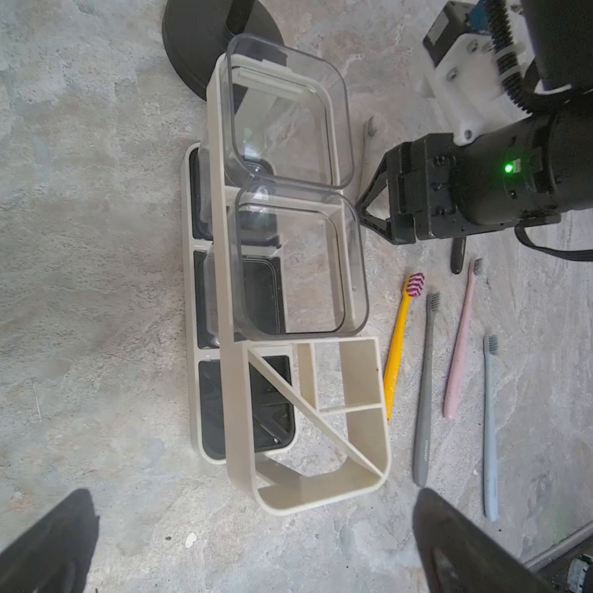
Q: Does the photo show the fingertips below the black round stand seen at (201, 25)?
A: Yes.
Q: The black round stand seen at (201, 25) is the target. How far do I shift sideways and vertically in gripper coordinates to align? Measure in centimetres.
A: 4.5 centimetres to the left; 16.2 centimetres up.
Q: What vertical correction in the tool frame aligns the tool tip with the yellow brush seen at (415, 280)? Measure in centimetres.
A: 4.0 centimetres down.
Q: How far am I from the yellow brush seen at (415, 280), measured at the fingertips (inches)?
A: 12.1 inches.
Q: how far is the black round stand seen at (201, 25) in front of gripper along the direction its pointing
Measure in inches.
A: 11.2 inches.
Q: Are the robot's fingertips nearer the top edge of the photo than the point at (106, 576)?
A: Yes.
